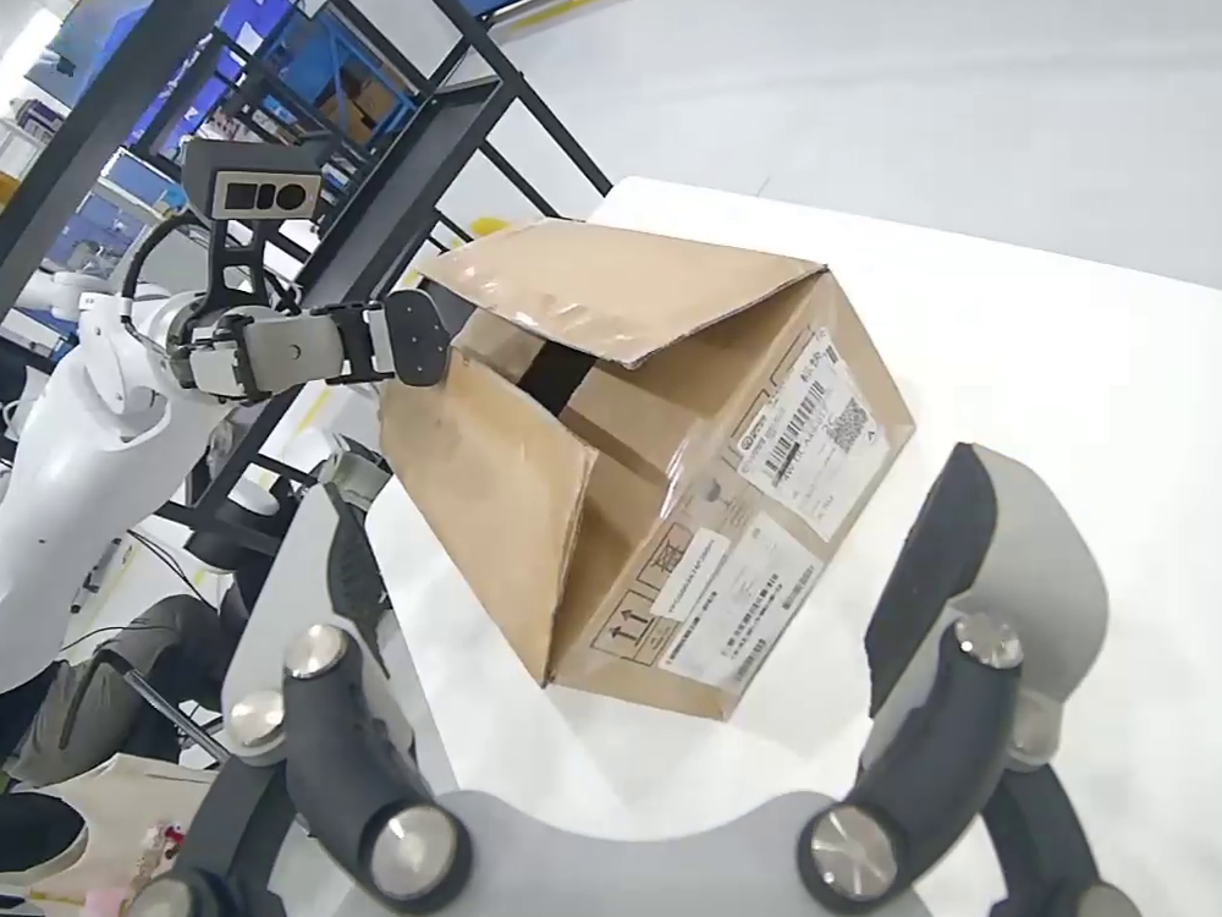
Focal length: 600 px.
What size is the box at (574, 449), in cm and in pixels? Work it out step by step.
Physical span ≈ 33.7 cm
Edges: (381, 408), (858, 511)
Apparent span = sqrt((858 - 381)^2 + (511 - 408)^2) = 488 px
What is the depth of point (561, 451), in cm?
26.9
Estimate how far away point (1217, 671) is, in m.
0.251
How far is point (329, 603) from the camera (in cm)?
8.6
